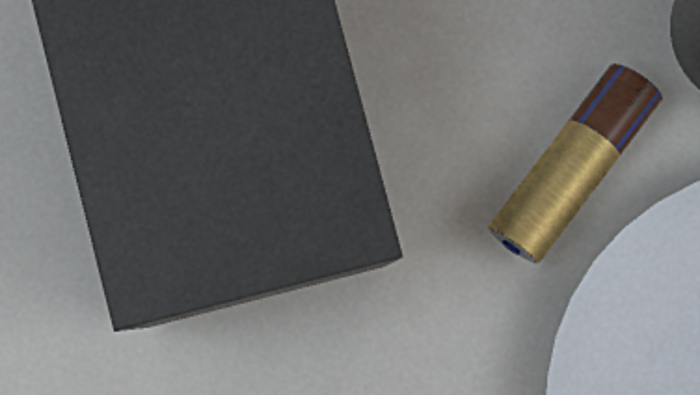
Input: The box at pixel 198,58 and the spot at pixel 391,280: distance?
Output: About 123 mm.
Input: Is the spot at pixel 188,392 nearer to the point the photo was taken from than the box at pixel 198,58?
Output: Nope.
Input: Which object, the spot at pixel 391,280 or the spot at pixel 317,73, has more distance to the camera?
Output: The spot at pixel 391,280.
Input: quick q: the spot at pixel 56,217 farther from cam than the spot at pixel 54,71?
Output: Yep.
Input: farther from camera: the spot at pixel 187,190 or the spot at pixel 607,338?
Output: The spot at pixel 607,338.
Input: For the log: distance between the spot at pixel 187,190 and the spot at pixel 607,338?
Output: About 161 mm.
